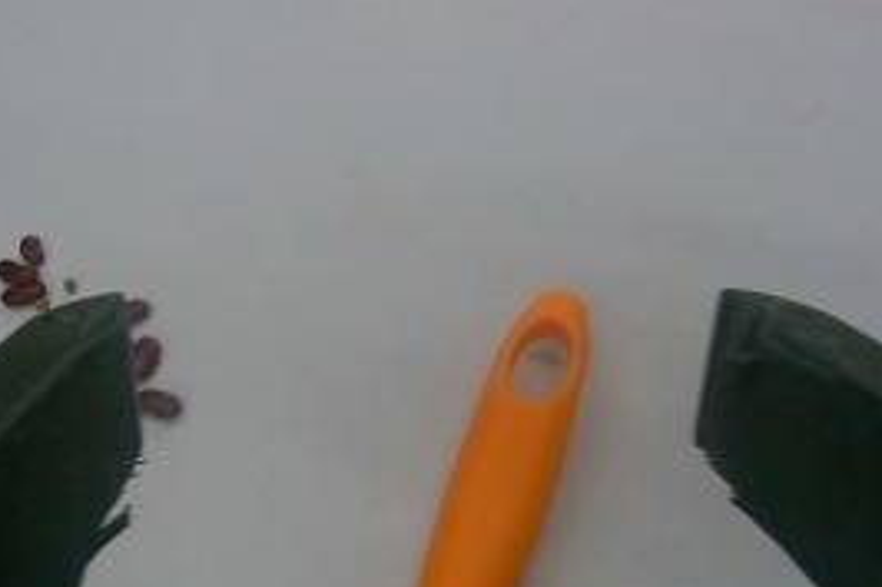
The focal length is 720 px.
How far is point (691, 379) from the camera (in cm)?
19.3
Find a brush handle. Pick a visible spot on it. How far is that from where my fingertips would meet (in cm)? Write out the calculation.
Where the fingertips would meet: at (423, 380), depth ~ 11.2 cm
Brush handle: at (515, 436), depth ~ 17.9 cm
Ahead = object depth - fingertip depth = 17.9 - 11.2 = 6.7 cm
Right of the fingertips ~ 2.8 cm
Down from the fingertips ~ 1.8 cm
Distance = sqrt(ahead**2 + right**2 + down**2) = sqrt(6.7**2 + 2.8**2 + 1.8**2) = 7.5 cm
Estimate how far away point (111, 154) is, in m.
0.281
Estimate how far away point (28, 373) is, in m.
0.075
